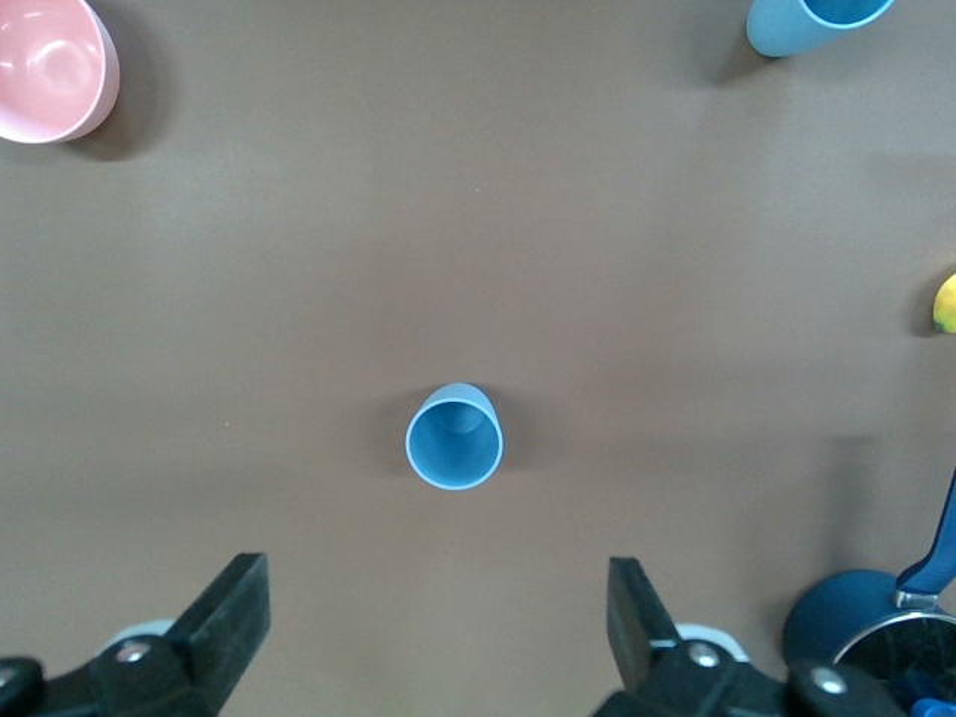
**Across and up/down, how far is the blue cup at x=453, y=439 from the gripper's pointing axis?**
left 0.013 metres, then down 0.062 metres

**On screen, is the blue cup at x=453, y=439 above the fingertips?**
yes

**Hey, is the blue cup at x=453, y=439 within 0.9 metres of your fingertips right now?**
yes

